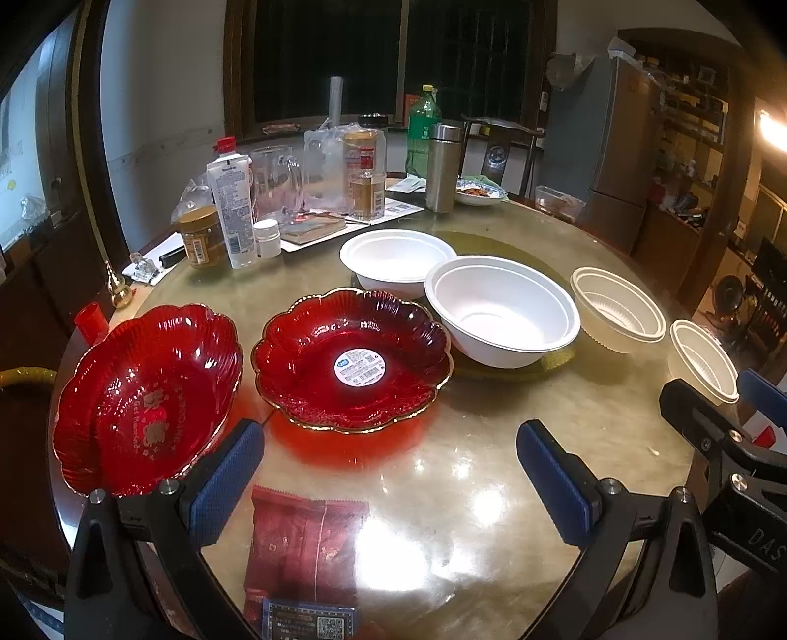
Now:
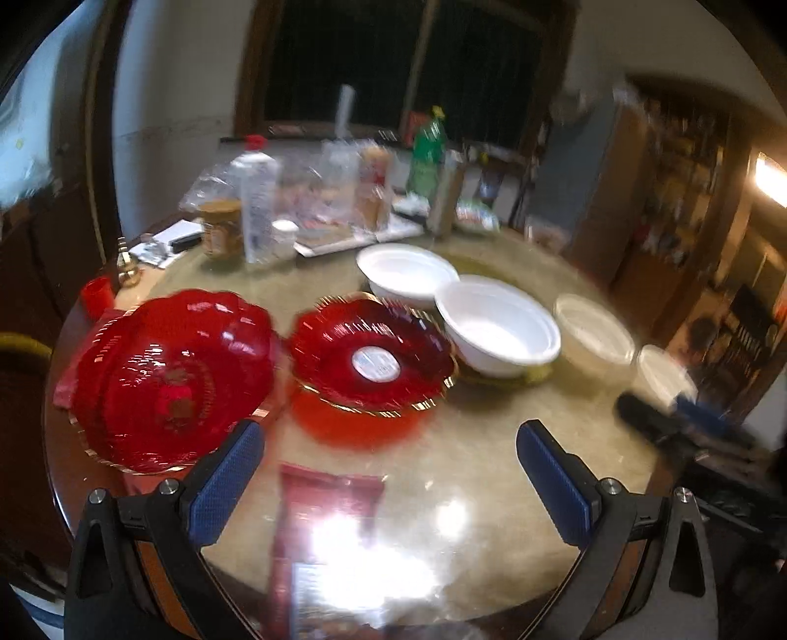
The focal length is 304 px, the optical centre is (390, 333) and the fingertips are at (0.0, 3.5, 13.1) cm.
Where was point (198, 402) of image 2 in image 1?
[173, 425]
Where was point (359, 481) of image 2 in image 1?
[338, 507]
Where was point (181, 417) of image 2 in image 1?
[157, 441]
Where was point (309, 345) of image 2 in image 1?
[283, 354]
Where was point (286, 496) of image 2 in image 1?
[258, 525]
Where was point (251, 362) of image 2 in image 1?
[221, 379]
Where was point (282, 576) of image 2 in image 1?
[253, 608]
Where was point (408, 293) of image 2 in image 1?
[396, 282]
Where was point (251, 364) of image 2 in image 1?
[221, 381]
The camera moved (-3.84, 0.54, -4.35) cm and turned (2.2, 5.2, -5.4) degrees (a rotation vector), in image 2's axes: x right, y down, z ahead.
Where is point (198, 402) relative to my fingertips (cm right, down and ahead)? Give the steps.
In image 1: (173, 425)
Lens distortion: too large to triangulate
Depth ≈ 21.5 cm
Right of the camera ≈ -16.2 cm
Down from the camera ≈ 5.8 cm
Offset = (right, down, depth) − fingertips = (-16.2, 5.8, 21.5) − (0.0, 3.5, 13.1) = (-16.2, 2.3, 8.4) cm
Between the fingers? no
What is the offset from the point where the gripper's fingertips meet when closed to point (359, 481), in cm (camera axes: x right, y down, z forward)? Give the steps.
In image 1: (338, 507)
Lens distortion: too large to triangulate
Depth ≈ 21.2 cm
Right of the camera ≈ -2.4 cm
Down from the camera ≈ 11.3 cm
Offset = (right, down, depth) − fingertips = (-2.4, 11.3, 21.2) − (0.0, 3.5, 13.1) = (-2.4, 7.8, 8.1) cm
Between the fingers? no
